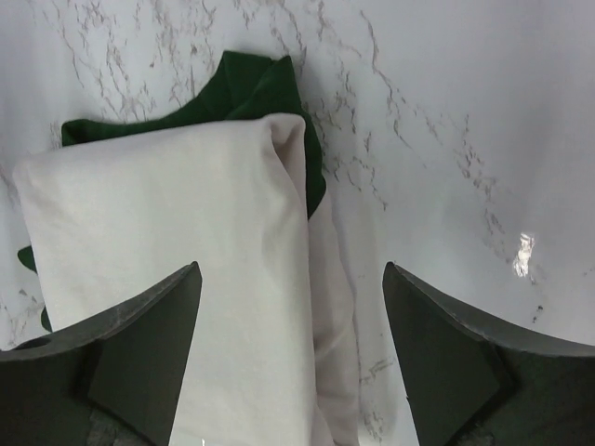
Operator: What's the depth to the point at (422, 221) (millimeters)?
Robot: Approximately 182 millimeters.
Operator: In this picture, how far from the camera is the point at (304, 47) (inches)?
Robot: Approximately 7.6 inches.
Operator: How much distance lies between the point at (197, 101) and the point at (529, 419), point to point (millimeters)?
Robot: Approximately 220 millimeters.
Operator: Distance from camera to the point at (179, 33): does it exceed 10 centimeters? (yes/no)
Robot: Yes.
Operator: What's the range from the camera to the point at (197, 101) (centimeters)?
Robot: Approximately 22.3 centimeters.
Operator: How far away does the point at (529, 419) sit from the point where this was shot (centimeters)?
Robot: Approximately 6.0 centimeters.
